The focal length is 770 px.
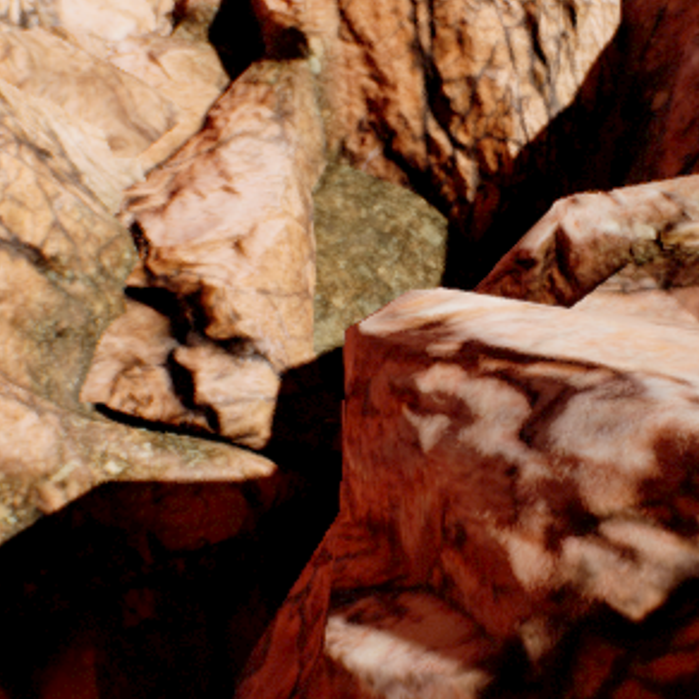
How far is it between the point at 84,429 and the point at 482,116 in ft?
44.4

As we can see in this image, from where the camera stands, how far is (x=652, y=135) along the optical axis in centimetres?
2093

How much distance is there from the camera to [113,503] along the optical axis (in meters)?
14.3

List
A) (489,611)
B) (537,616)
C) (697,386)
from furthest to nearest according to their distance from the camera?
(697,386) > (489,611) > (537,616)

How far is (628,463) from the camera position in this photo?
5225mm

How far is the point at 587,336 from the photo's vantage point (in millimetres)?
7183

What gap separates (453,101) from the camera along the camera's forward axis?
71.8ft

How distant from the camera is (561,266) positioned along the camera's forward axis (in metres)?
12.8

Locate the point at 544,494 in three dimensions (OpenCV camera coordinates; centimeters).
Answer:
(144, 105, 543)

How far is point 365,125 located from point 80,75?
24.0ft

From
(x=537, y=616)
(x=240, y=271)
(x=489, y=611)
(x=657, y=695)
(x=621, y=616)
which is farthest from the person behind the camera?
(x=240, y=271)

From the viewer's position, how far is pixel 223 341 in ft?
55.6

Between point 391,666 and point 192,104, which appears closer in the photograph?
point 391,666

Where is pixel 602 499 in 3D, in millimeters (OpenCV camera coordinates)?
(1778, 1047, 5140)

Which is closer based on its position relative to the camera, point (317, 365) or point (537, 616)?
point (537, 616)

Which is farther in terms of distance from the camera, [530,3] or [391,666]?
[530,3]

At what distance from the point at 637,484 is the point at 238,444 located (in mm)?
12028

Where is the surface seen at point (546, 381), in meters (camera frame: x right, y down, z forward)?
(1.69, 0.27, 6.26)

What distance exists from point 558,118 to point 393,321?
16904mm

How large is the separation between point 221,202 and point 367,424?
1246 cm

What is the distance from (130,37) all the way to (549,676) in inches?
914

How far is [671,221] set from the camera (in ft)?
40.6

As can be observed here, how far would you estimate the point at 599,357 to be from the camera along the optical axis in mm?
6584
